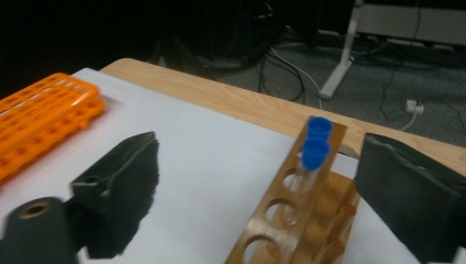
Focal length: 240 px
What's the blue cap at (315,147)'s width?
1.5 cm
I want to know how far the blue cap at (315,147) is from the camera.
15.3 cm
